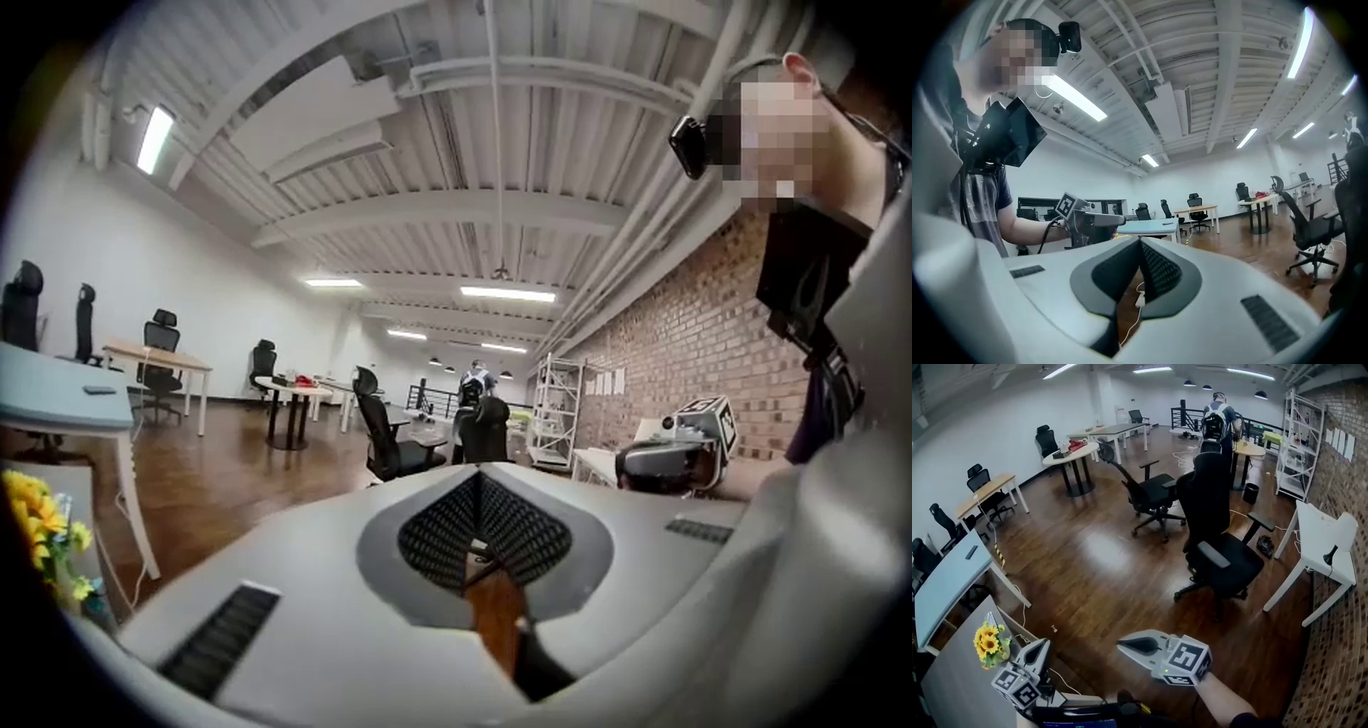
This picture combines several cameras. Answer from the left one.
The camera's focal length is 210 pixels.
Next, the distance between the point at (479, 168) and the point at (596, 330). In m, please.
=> Approx. 2.70 meters
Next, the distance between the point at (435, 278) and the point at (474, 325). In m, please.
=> Approx. 1.55 meters
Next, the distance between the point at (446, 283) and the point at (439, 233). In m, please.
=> Approx. 1.07 meters
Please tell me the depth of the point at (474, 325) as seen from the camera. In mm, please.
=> Approx. 4773 millimeters
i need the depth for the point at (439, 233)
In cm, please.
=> Approx. 247 centimeters
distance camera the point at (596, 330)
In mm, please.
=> Approx. 3045 millimeters
